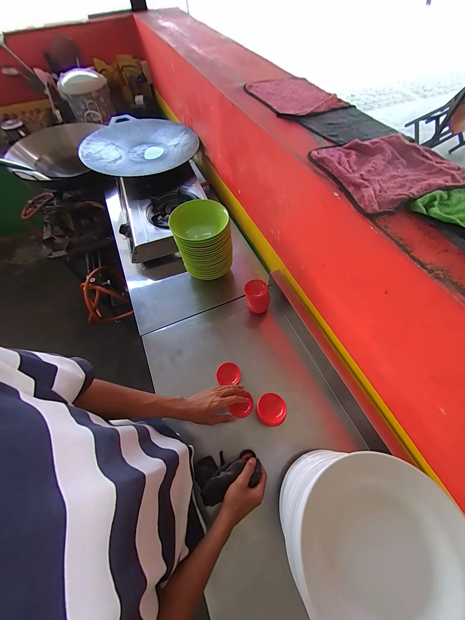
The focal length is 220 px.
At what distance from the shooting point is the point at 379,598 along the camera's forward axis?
0.903ft

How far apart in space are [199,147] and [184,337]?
1.017 m

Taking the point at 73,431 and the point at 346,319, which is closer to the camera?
the point at 73,431

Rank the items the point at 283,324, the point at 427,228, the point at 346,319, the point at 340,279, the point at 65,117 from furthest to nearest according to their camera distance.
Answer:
the point at 65,117 > the point at 283,324 > the point at 346,319 > the point at 340,279 > the point at 427,228

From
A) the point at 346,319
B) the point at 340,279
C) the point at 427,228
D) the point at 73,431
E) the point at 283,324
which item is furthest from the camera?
the point at 283,324

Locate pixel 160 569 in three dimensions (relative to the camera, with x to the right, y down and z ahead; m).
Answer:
(-0.097, 0.348, 0.299)

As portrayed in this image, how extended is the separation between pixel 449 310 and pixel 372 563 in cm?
35.3

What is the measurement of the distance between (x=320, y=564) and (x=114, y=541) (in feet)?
0.881

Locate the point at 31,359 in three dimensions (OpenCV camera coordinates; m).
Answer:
(-0.270, 0.066, 0.299)

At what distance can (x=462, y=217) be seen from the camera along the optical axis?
383 millimetres

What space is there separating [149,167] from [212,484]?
124.6 centimetres

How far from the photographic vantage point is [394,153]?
18.45 inches

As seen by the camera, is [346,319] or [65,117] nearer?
[346,319]

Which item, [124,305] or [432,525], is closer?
[432,525]

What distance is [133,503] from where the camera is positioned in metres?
0.275

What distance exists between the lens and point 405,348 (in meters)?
0.404

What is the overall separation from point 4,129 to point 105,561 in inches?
88.13

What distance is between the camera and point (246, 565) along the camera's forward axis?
1.615 ft

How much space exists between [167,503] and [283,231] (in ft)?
2.224

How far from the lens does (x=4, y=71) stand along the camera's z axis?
4.455ft

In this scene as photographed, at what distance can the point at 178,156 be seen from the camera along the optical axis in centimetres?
100.9

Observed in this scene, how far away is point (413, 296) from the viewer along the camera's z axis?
35.4 centimetres

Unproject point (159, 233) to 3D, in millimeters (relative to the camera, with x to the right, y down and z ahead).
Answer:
(-282, -297, 863)
